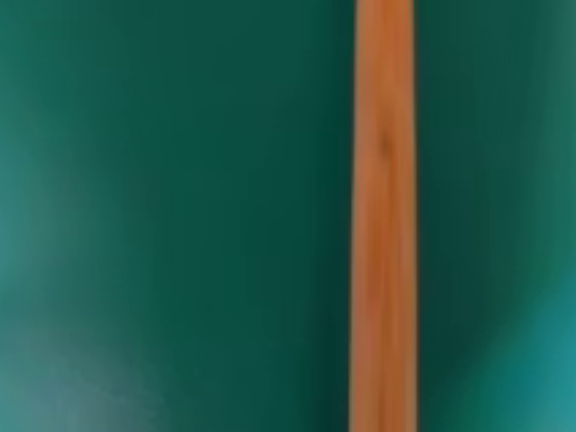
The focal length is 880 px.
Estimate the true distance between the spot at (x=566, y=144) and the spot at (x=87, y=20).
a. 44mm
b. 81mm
a

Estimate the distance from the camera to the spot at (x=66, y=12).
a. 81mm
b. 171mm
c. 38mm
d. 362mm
a

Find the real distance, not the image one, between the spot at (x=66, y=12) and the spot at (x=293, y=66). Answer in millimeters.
20mm

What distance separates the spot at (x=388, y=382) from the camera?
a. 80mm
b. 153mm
a

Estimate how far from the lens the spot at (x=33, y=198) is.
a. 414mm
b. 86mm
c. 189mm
b

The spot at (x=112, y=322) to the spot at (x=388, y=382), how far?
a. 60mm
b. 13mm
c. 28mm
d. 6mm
c

